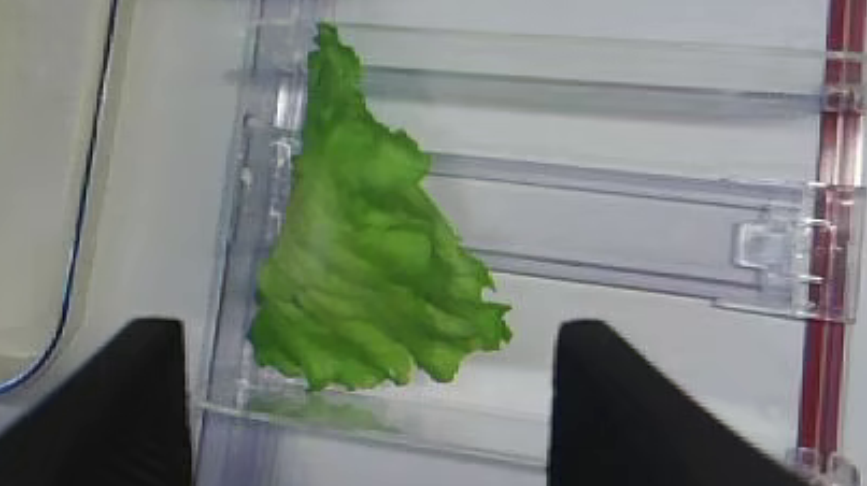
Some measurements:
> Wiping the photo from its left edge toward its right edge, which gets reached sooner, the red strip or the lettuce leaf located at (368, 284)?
the lettuce leaf
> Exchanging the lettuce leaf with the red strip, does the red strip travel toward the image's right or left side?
left
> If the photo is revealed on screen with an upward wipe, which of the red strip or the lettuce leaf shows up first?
the lettuce leaf
